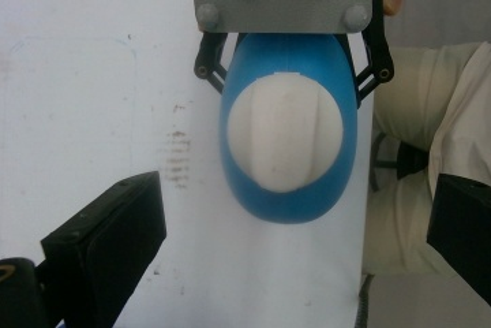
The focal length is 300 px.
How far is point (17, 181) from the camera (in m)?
0.386
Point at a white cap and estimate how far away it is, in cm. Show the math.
Pixel: (284, 133)
Edges: (244, 89), (325, 171)
Apparent size = √((325 - 244)² + (171 - 89)²) = 115 px
Actual size ≈ 3.7 cm
Distance = focal length × actual size / apparent size = 300 × 3.7 / 115 = 9.7 cm
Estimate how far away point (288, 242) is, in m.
0.365
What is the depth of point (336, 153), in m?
0.101
